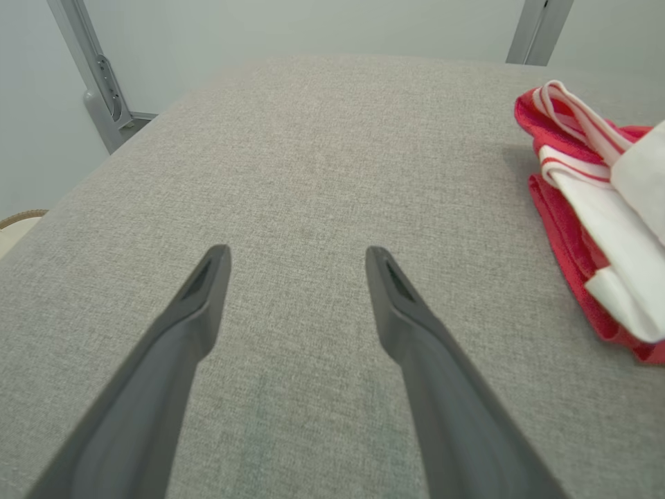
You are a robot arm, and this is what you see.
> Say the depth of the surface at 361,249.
18.9 centimetres.
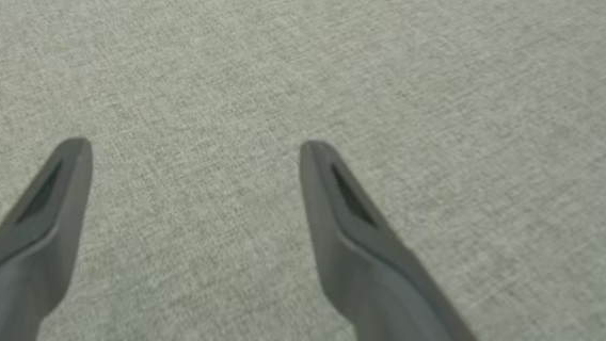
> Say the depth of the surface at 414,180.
15.8 centimetres.
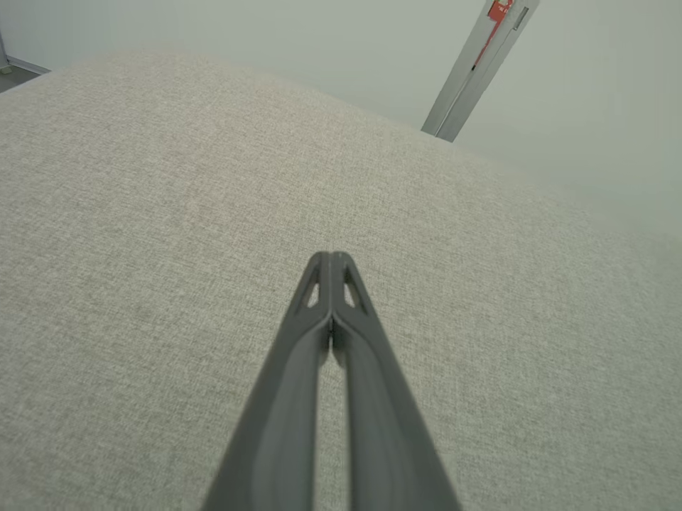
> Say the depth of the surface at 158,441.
12.9 centimetres.
